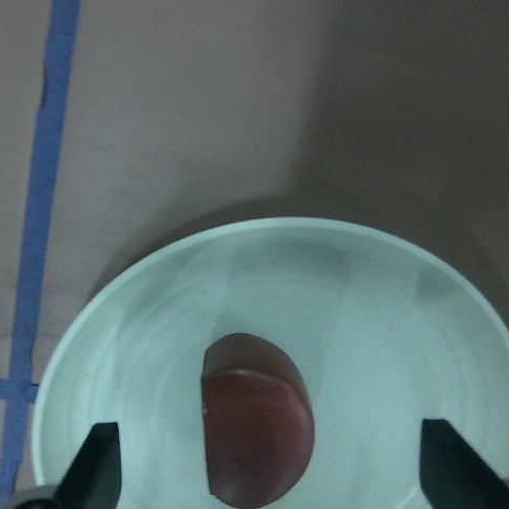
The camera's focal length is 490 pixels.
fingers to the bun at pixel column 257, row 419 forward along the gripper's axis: 0.6 inches
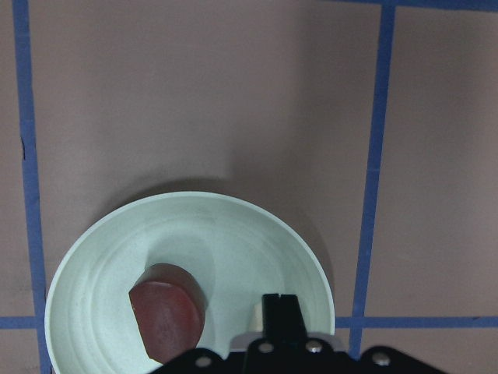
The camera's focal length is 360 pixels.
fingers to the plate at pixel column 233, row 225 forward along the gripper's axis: 4.0 inches
